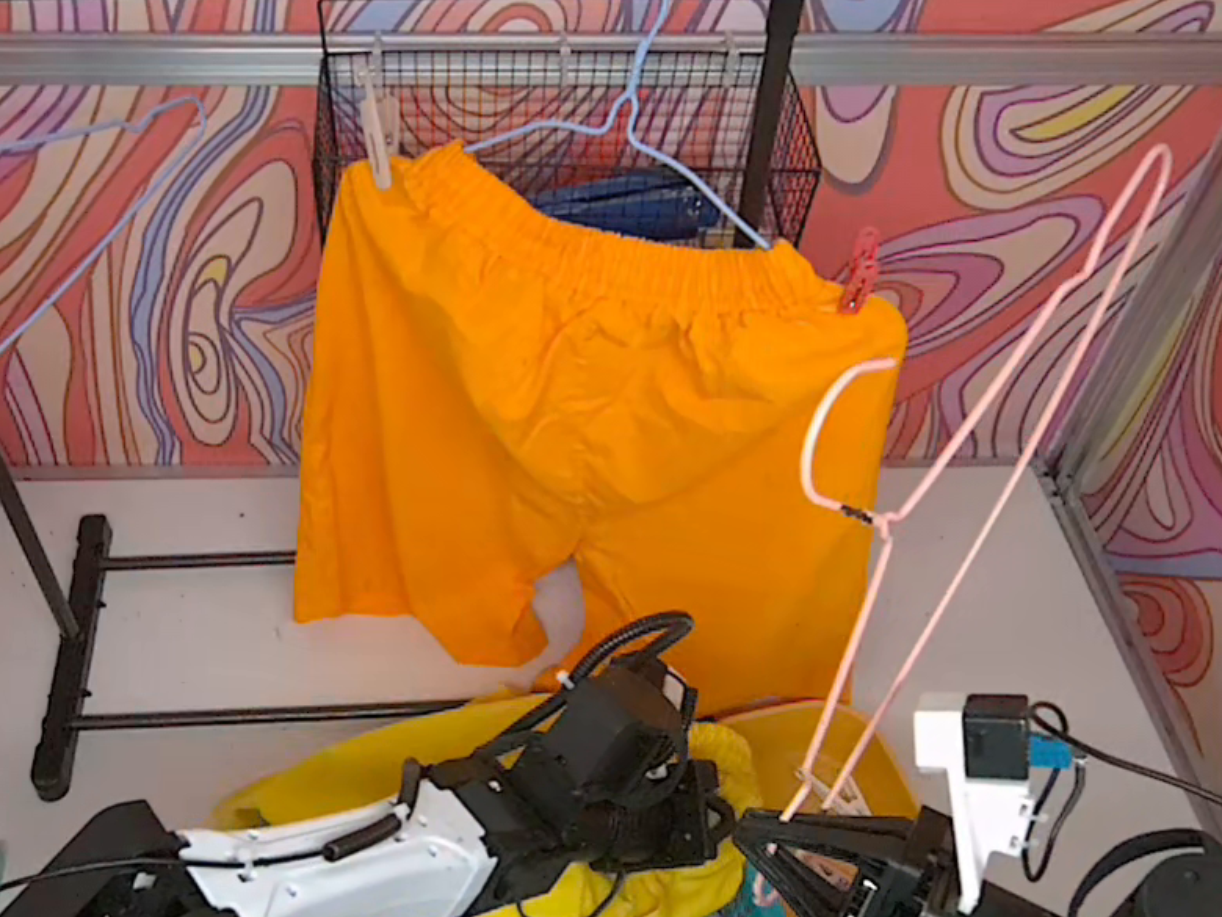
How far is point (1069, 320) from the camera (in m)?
1.134
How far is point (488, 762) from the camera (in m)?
0.678
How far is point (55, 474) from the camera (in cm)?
126.0
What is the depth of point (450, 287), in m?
0.766
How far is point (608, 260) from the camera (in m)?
0.743
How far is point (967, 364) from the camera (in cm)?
117.4
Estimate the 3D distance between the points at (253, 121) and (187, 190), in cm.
9.2
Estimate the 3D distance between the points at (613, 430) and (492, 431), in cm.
8.6
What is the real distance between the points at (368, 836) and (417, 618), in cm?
52.5
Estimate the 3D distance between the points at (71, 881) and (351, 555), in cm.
57.2
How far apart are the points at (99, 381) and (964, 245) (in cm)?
84.7
